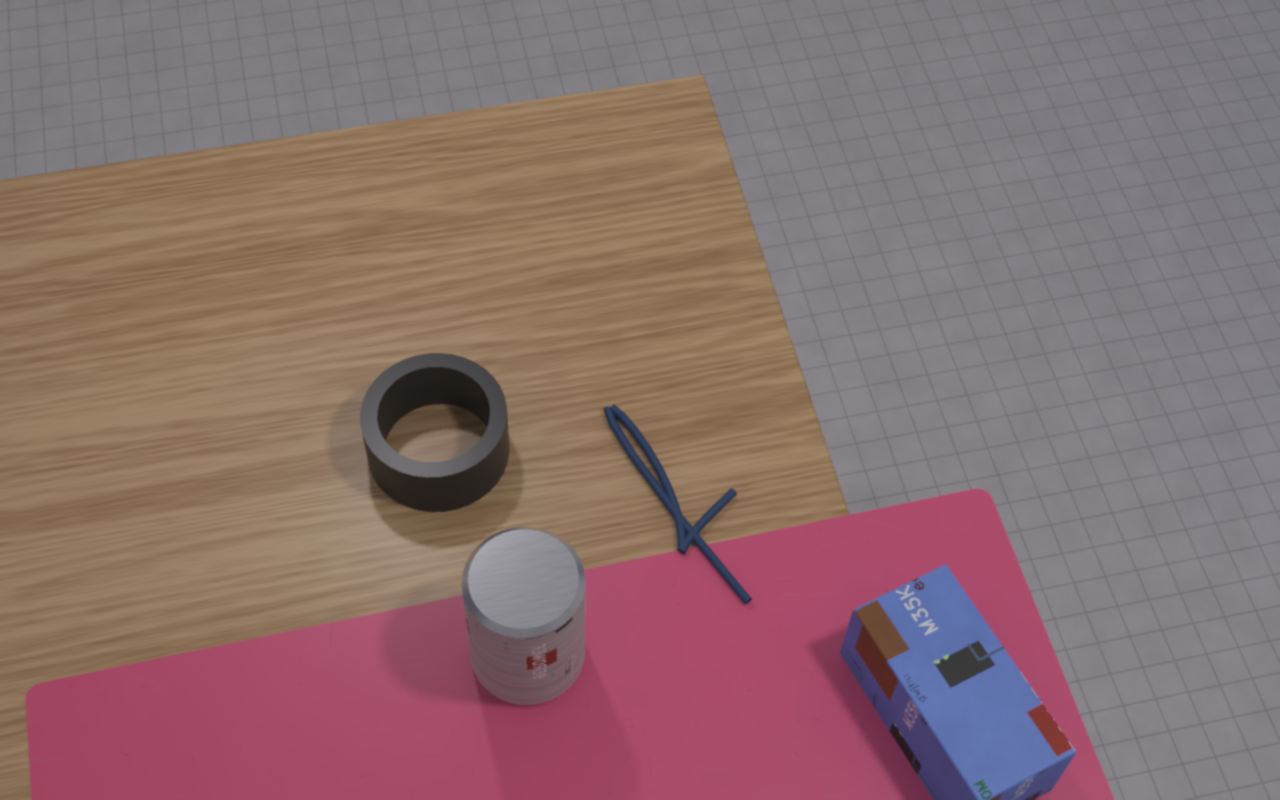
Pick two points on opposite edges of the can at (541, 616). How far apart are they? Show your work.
Actual span ≈ 7.1 cm
Opposite edges: (465, 616), (584, 616)
Span in the image = 584 − 465 = 119 px
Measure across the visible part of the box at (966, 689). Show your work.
Actual span ≈ 9.0 cm
Opposite edges: (895, 739), (1011, 659)
Span in the image = √((1011 − 895)² + (739 − 659)²) = 141 px
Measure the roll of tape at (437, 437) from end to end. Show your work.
Actual span ≈ 10.9 cm
Opposite edges: (421, 354), (452, 509)
Span in the image = √((452 − 421)² + (509 − 354)²) = 158 px
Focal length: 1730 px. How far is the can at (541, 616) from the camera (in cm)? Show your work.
Depth = focal length × actual span / span in the image = 1730 × 7.1 / 119 = 103.2 cm
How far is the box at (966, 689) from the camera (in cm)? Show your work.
Depth = focal length × actual span / span in the image = 1730 × 9.0 / 141 = 110.4 cm
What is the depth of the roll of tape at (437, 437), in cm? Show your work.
Depth = focal length × actual span / span in the image = 1730 × 10.9 / 158 = 119.3 cm
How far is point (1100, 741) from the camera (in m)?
1.879
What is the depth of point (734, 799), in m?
1.077
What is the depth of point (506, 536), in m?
1.047
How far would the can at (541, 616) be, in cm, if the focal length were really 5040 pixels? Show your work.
Depth = focal length × actual span / span in the image = 5040 × 7.1 / 119 = 300.7 cm
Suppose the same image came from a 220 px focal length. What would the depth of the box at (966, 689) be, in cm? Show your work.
Depth = focal length × actual span / span in the image = 220 × 9.0 / 141 = 14.0 cm
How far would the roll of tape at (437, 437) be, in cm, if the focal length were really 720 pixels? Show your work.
Depth = focal length × actual span / span in the image = 720 × 10.9 / 158 = 49.7 cm
